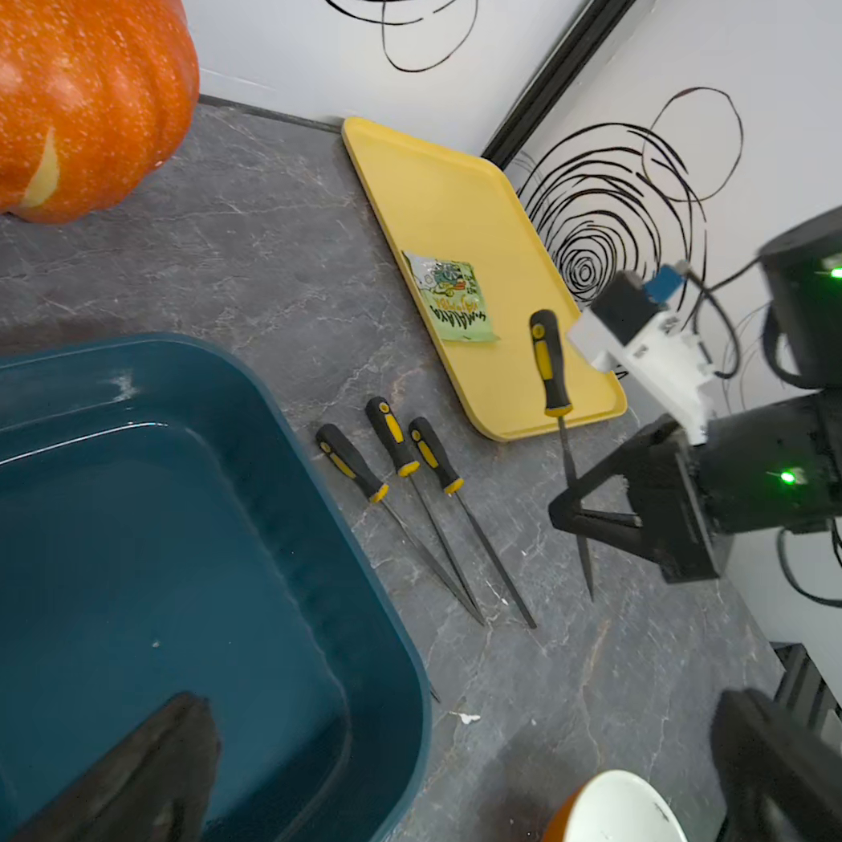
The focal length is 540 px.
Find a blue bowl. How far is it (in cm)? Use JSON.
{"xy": [91, 534], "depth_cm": 26.8}
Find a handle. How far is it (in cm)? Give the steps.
Location: (337, 448)
Endpoints: (320, 428), (382, 499)
Apparent size = √((382 − 320)² + (499 − 428)²) = 94 px
Physical size ≈ 6.2 cm
Distance from the camera = focal length × physical size ÷ apparent size = 540 × 6.2 ÷ 94 = 35.6 cm
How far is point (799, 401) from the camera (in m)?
0.255
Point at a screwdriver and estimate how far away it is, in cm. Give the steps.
Location: (423, 431)
Endpoints: (414, 419), (533, 628)
Apparent size = √((533 − 414)² + (628 − 419)²) = 241 px
Physical size ≈ 17.7 cm
Distance from the camera = focal length × physical size ÷ apparent size = 540 × 17.7 ÷ 241 = 39.7 cm
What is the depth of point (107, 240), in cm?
35.8
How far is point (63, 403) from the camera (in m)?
0.269
